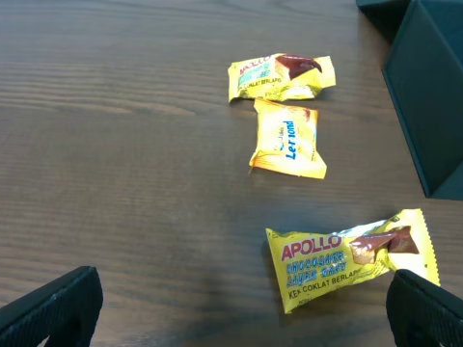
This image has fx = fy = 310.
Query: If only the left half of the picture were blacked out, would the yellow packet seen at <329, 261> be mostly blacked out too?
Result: no
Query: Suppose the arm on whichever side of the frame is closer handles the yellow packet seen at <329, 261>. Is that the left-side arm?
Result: no
